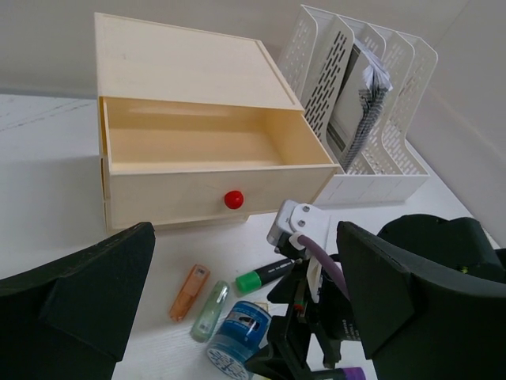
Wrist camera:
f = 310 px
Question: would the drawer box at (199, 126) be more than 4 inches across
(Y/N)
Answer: Y

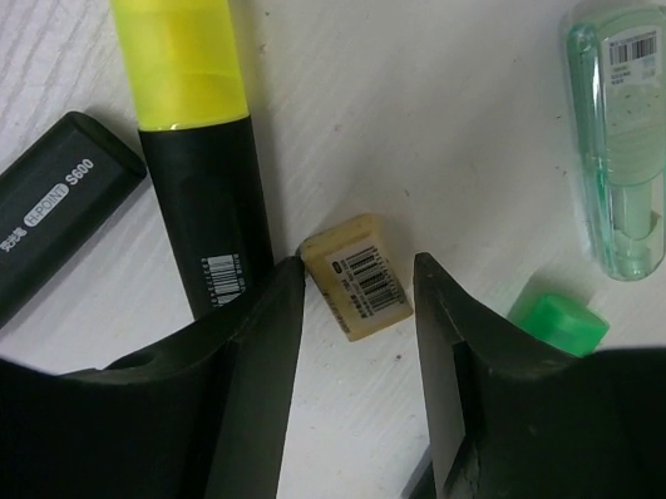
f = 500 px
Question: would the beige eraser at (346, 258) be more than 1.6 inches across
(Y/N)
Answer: N

